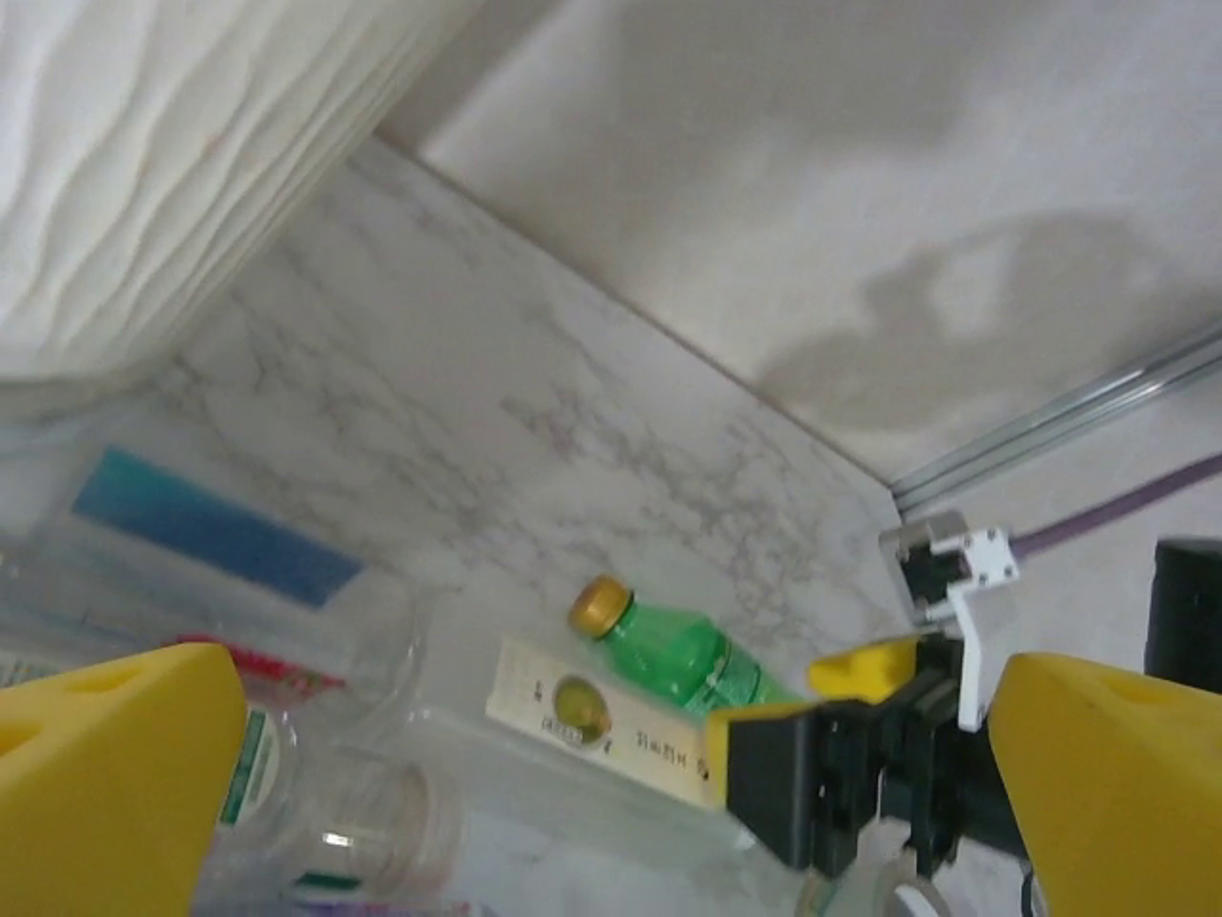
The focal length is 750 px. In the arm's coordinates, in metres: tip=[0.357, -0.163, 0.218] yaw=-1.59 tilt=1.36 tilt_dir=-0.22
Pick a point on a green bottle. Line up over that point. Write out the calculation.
Green bottle: pixel (669, 650)
Going straight down, the gripper lands: below the image
Error right in the image ≈ 0.187 m
Error up in the image ≈ 0.143 m
Image right, in the arm's axes = (cos(yaw), sin(yaw)) = (cos(-1.59), sin(-1.59)) = (-0.019, -1.000)
Image up, in the arm's axes = (-sin(yaw), cos(yaw)) = (1.000, -0.019)
Move = error right × image right + error up × image up = 0.187 × (-0.019, -1.000) + 0.143 × (1.000, -0.019) = (0.139, -0.190) m
Target = tip + move = (0.357, -0.163) + (0.139, -0.190) = (0.496, -0.353) m
Distance to move = √(0.139² + (-0.190)²) = 0.235 m
Lined up before the move (within 0.02 m)? 0.235 ≥ 0.02, so no
